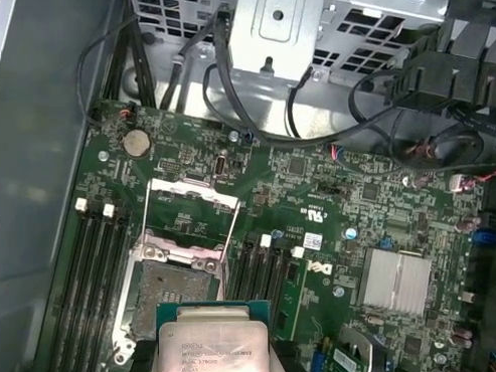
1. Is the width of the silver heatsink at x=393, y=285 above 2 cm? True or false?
True.
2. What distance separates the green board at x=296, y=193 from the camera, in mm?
I'd estimate 302 mm.
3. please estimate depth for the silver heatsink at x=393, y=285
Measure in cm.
The silver heatsink at x=393, y=285 sits about 29 cm away.
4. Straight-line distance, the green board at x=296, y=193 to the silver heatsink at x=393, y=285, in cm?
It comes to 10 cm.
